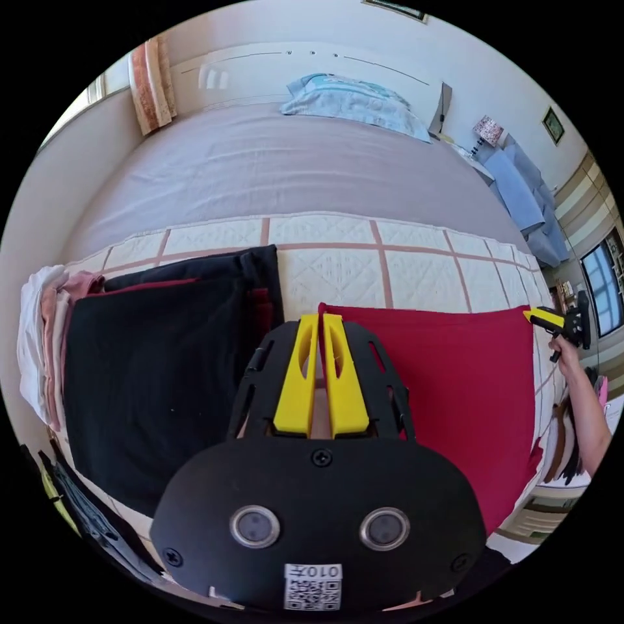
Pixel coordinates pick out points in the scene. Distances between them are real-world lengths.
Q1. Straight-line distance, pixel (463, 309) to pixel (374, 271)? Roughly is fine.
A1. Somewhere around 23 cm.

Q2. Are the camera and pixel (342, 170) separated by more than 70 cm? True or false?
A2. False

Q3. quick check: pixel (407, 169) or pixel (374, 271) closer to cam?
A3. Pixel (374, 271).

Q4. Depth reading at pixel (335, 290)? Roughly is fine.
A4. Pixel (335, 290) sits about 31 cm away.

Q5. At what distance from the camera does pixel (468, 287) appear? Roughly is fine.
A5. 35 cm or so.

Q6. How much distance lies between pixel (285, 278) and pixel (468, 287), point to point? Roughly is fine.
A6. They're about 43 cm apart.

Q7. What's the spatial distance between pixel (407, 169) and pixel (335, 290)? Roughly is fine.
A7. Just about 65 cm.

